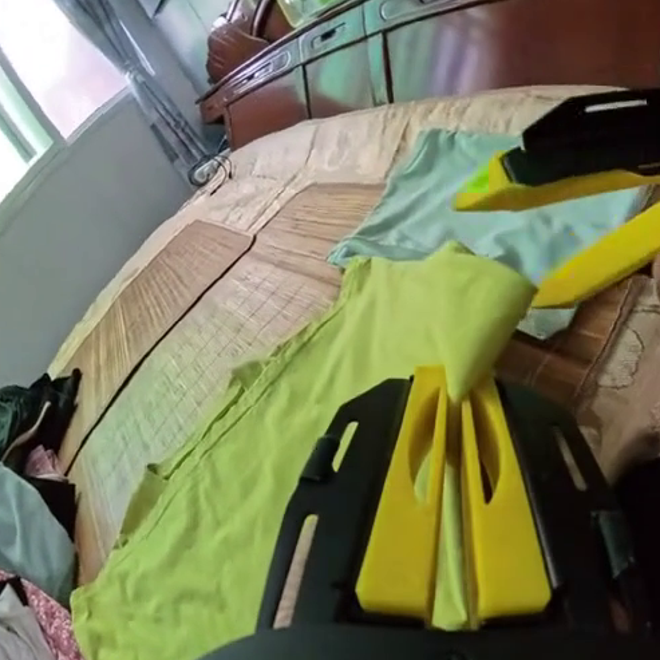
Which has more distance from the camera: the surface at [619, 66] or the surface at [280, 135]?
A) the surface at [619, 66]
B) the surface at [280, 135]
B) the surface at [280, 135]
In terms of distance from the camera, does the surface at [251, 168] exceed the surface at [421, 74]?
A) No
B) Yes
B) Yes
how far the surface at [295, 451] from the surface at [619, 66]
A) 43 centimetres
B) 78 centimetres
B) 78 centimetres
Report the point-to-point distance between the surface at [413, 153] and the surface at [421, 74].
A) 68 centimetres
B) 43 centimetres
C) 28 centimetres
C) 28 centimetres
